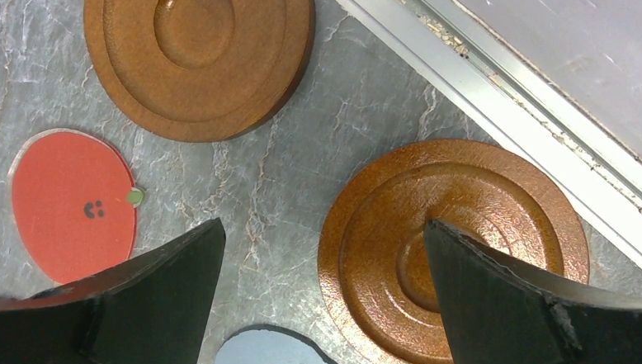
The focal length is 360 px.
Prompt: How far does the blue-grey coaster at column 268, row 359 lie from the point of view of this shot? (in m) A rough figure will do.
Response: 0.18 m

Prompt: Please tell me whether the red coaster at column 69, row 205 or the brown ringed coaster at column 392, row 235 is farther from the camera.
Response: the red coaster

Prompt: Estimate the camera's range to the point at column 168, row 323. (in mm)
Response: 99 mm

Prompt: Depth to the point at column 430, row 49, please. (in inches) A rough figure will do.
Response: 6 in

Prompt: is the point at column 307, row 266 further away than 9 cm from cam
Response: yes

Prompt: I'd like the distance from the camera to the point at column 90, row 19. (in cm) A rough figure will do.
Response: 17 cm

